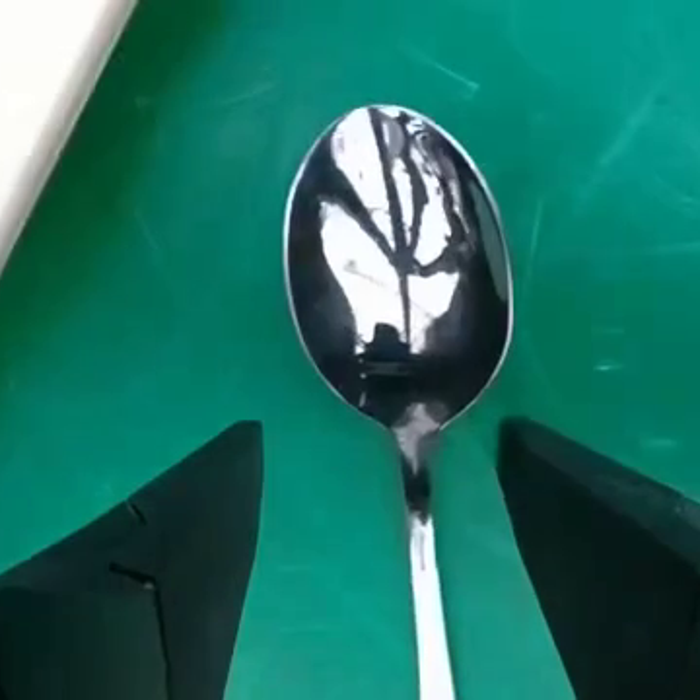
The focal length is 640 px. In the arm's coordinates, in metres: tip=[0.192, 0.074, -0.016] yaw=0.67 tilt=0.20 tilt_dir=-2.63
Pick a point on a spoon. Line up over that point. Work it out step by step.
Spoon: pixel (399, 263)
Going straight down, the gripper lands at: (401, 446)
Offset right in the image ≈ -0.002 m
Offset up in the image ≈ 0.033 m
Image right, in the arm's axes = (cos(yaw), sin(yaw)) = (cos(0.67), sin(0.67)) = (0.784, 0.621)
Image up, in the arm's axes = (-sin(yaw), cos(yaw)) = (-0.621, 0.784)
Move = offset right × image right + offset up × image up = -0.002 × (0.784, 0.621) + 0.033 × (-0.621, 0.784) = (-0.022, 0.025) m
Target = tip + move = (0.192, 0.074) + (-0.022, 0.025) = (0.170, 0.099) m
Distance to move = √((-0.022)² + 0.025²) = 0.033 m
Lined up to begin with (within 0.02 m)? 0.033 ≥ 0.02, so no
